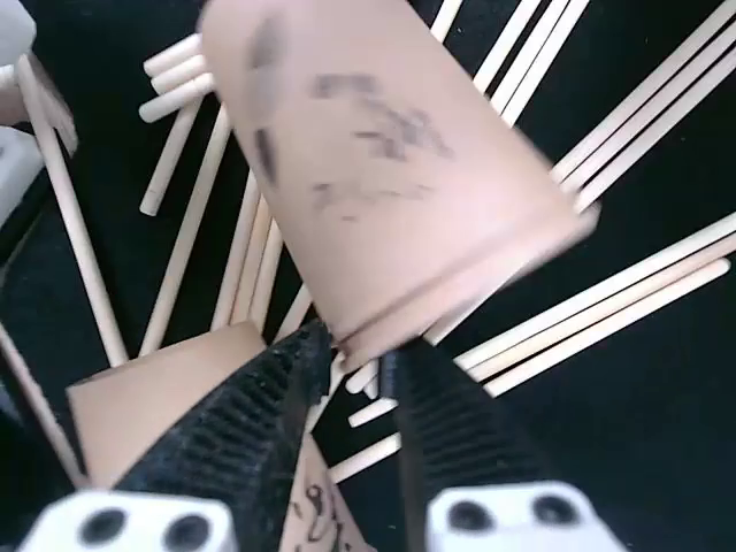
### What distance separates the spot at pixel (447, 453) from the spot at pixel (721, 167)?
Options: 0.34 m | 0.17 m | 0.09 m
0.17 m

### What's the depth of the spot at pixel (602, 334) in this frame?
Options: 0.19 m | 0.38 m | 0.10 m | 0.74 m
0.19 m

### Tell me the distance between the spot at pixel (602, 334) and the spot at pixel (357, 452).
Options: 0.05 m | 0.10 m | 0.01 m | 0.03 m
0.10 m

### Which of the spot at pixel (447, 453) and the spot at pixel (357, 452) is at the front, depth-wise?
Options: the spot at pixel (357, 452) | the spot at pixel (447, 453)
the spot at pixel (447, 453)

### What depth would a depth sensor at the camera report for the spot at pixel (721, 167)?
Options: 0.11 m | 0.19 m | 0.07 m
0.19 m

